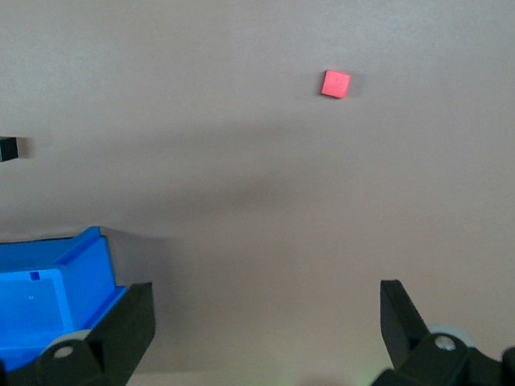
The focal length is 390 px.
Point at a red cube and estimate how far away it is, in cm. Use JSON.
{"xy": [337, 81], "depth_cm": 55.9}
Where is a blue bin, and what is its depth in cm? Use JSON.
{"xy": [38, 291], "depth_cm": 66.9}
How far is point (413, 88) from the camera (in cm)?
57.9
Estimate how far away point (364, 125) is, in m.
0.595
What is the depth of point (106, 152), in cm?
62.8
